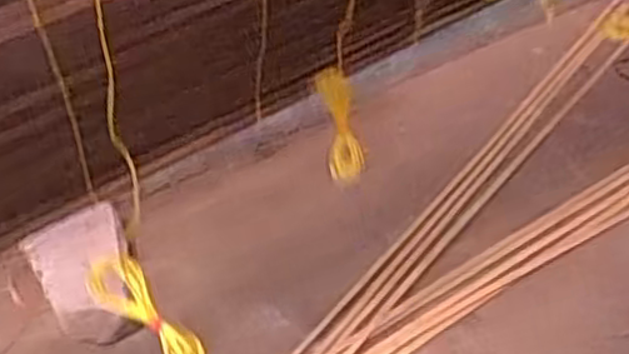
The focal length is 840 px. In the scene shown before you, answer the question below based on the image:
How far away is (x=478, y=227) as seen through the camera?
1.320 m

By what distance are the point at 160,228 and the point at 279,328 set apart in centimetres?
23.9

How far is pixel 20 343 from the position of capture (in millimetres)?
1183

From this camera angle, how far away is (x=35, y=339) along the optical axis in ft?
3.890

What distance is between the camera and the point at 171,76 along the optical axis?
629mm

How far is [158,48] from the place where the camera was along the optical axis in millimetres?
591

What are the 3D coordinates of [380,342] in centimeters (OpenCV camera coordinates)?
(9.4, 23.5, 118.5)

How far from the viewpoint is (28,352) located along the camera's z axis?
3.855 feet

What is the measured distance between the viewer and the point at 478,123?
4.845 feet

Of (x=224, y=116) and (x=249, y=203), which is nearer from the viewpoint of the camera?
(x=224, y=116)

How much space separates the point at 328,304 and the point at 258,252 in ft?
0.452

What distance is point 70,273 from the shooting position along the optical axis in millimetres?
1172

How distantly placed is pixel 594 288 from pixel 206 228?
0.603 meters

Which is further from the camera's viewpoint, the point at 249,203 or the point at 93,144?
the point at 249,203

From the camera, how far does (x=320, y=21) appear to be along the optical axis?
2.249ft

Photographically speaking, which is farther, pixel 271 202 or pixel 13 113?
pixel 271 202

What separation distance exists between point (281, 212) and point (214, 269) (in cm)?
14.8

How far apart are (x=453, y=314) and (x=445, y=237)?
0.459 ft

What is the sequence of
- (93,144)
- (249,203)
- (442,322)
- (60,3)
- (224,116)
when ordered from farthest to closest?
(249,203) → (442,322) → (224,116) → (93,144) → (60,3)

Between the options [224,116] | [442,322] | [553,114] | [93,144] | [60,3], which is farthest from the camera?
[553,114]

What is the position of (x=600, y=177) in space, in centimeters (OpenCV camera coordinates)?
(48.3, -0.1, 139.6)

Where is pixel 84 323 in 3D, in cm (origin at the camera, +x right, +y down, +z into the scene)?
(-31.6, 20.2, 117.4)

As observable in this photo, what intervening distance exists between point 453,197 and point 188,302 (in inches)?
18.06
